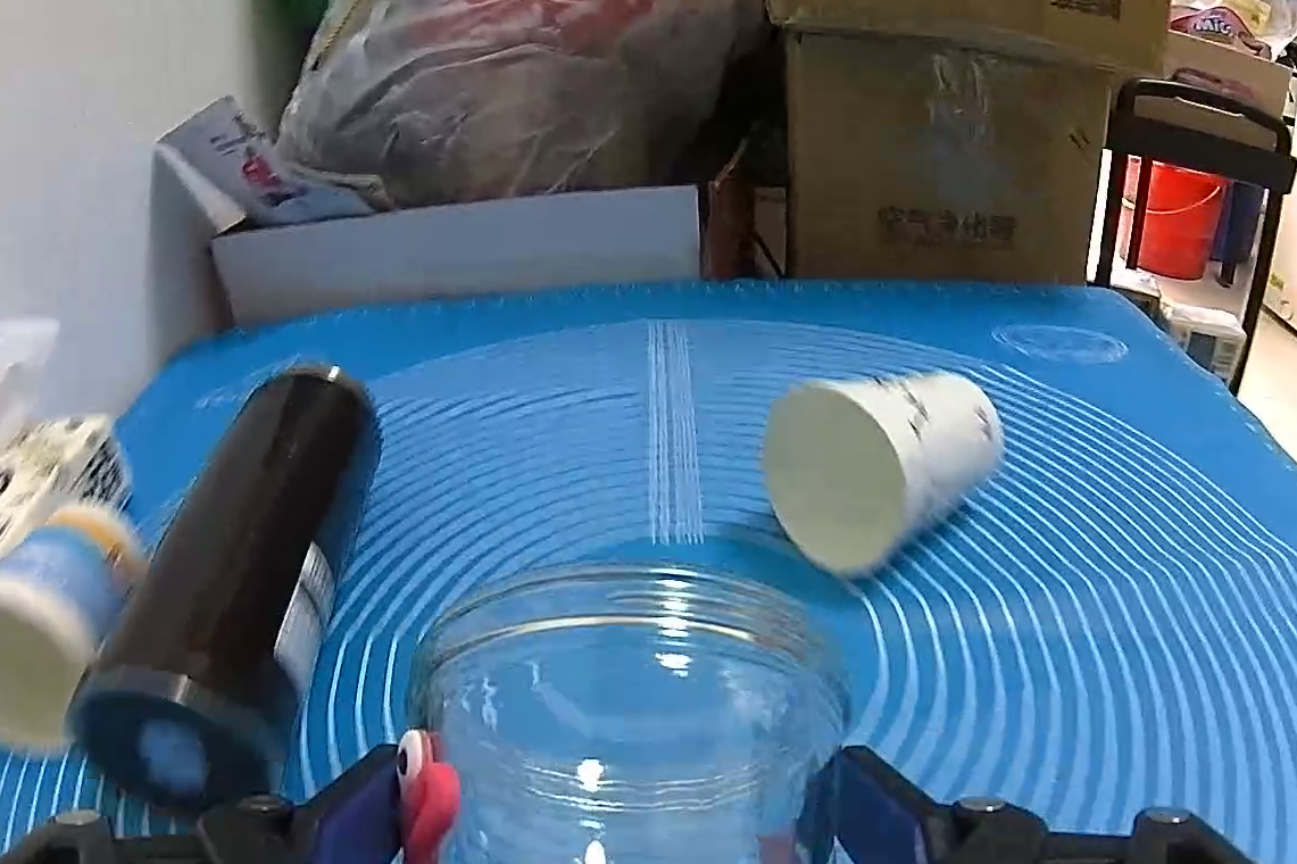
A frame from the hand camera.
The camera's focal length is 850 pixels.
- Tell me if the black cylinder bottle is up or down from the white paper cup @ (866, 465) in this photo.
- Down
- Is the white paper cup under 120 mm across? Return a boolean.
- True
- Seen in the photo, is the white paper cup positioned left or right of the black cylinder bottle?
- Right
